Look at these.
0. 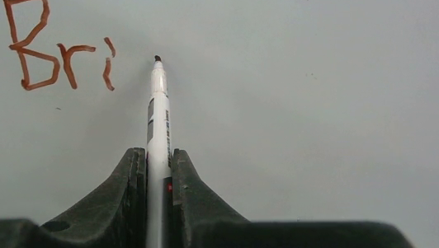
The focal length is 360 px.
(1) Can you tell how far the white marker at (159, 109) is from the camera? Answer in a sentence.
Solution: I'd estimate 6.2 in.
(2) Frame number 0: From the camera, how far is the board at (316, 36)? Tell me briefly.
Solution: 8.1 in, roughly.
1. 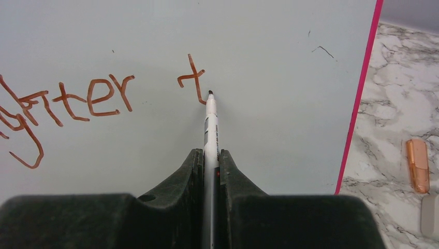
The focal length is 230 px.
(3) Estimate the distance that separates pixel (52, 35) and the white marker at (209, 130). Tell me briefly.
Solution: About 5.0 in, straight-line.
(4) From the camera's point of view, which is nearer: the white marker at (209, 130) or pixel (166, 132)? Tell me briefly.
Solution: Going with the white marker at (209, 130).
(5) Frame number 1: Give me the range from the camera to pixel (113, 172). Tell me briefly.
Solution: Roughly 8.5 in from the viewpoint.
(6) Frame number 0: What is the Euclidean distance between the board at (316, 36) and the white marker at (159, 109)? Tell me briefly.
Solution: 4.0 in or so.
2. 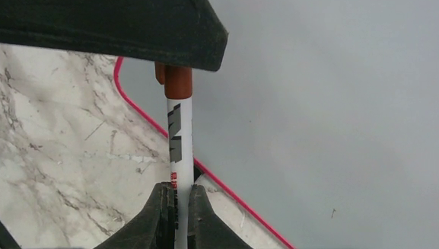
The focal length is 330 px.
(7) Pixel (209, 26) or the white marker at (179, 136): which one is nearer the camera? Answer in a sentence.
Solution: That would be pixel (209, 26).
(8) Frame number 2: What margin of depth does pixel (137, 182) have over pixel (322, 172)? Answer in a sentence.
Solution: It's 3.3 in deeper.
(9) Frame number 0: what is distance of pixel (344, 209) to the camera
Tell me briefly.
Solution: About 11.4 in from the camera.
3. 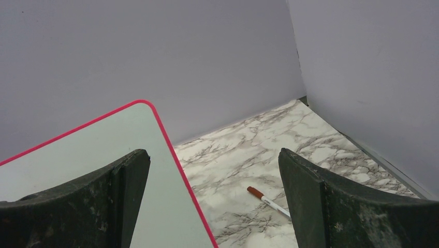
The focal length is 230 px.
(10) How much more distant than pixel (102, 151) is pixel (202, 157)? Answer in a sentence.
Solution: My estimate is 11.6 in.
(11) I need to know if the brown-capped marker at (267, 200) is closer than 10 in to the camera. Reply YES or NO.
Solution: NO
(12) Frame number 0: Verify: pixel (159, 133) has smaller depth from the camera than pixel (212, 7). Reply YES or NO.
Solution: YES
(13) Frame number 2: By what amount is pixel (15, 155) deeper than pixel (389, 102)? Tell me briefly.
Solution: About 4.9 in further away.
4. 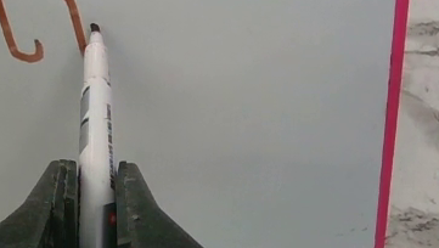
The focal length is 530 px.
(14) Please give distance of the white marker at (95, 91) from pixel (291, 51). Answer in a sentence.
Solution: The distance is about 3.9 in.
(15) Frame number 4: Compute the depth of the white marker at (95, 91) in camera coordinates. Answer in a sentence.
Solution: I'd estimate 6.0 in.
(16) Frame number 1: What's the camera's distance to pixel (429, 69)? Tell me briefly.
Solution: About 17.0 in from the camera.
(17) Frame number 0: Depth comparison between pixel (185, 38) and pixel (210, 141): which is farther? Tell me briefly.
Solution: Pixel (210, 141), by depth.
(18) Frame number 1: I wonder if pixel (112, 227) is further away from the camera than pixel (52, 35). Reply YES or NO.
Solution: NO
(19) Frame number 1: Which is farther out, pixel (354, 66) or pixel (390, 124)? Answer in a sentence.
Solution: Pixel (390, 124) is more distant.
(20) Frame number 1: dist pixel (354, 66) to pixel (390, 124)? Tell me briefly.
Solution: Around 10.0 in, point to point.
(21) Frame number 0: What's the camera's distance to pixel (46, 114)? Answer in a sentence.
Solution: The camera is 8.1 in from pixel (46, 114).
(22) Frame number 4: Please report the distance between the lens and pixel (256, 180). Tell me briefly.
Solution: About 10.0 in.
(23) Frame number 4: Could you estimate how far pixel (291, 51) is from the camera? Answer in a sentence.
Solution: Its depth is about 8.8 in.
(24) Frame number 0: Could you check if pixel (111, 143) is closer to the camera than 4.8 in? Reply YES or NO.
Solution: NO
